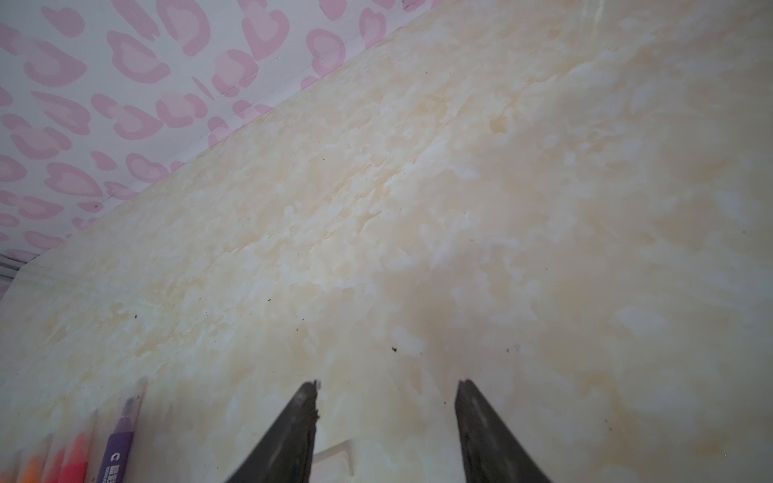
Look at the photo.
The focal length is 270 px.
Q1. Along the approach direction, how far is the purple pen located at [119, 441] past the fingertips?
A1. 7.6 cm

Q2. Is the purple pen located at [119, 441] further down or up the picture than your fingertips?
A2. down

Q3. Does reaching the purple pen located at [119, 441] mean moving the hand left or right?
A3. left

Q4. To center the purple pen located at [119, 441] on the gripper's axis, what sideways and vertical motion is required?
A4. left 22.6 cm, then down 16.0 cm

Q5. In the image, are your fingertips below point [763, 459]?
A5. no

